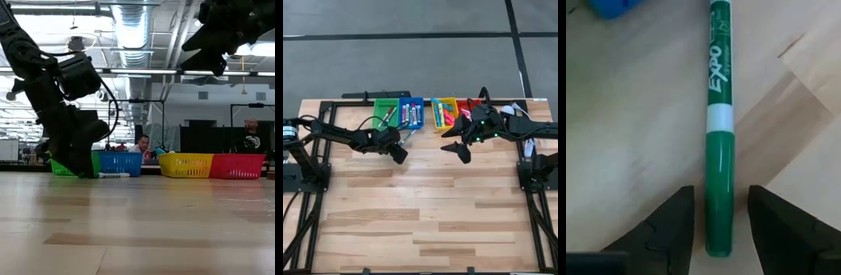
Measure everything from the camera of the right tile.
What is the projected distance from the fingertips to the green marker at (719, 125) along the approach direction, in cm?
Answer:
Estimated 0.6 centimetres.
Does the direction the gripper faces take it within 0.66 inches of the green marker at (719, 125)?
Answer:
Nope.
